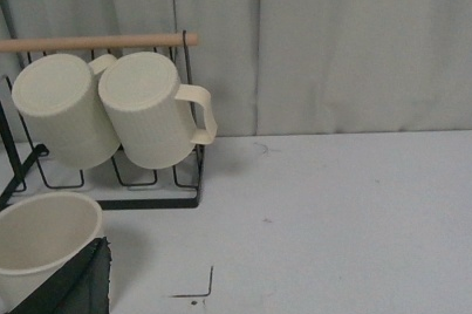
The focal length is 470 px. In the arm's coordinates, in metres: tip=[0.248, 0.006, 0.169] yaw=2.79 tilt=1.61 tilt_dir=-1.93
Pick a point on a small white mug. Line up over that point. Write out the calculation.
Small white mug: pixel (54, 94)
Spot straight below the gripper: below the picture
Error right in the picture ≈ -0.185 m
Error up in the picture ≈ 0.319 m
Picture right, in the arm's axes = (cos(yaw), sin(yaw)) = (cos(2.79), sin(2.79)) = (-0.939, 0.344)
Picture up, in the arm's axes = (-sin(yaw), cos(yaw)) = (-0.344, -0.939)
Move = error right × picture right + error up × picture up = -0.185 × (-0.939, 0.344) + 0.319 × (-0.344, -0.939) = (0.064, -0.363) m
Goal = tip + move = (0.248, 0.006) + (0.064, -0.363) = (0.312, -0.357) m
Distance to move = √(0.064² + (-0.363)²) = 0.369 m
Lined up to begin with (within 0.02 m)? 0.369 ≥ 0.02, so no
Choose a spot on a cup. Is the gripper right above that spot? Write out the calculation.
Cup: pixel (145, 97)
Spot straight below the gripper: below the picture
Error right in the picture ≈ -0.101 m
Error up in the picture ≈ 0.315 m
Picture right, in the arm's axes = (cos(yaw), sin(yaw)) = (cos(2.79), sin(2.79)) = (-0.939, 0.344)
Picture up, in the arm's axes = (-sin(yaw), cos(yaw)) = (-0.344, -0.939)
Move = error right × picture right + error up × picture up = -0.101 × (-0.939, 0.344) + 0.315 × (-0.344, -0.939) = (-0.014, -0.331) m
Goal = tip + move = (0.248, 0.006) + (-0.014, -0.331) = (0.234, -0.325) m
Distance to move = √((-0.014)² + (-0.331)²) = 0.331 m
Lined up (within 0.02 m)? 0.331 ≥ 0.02, so no
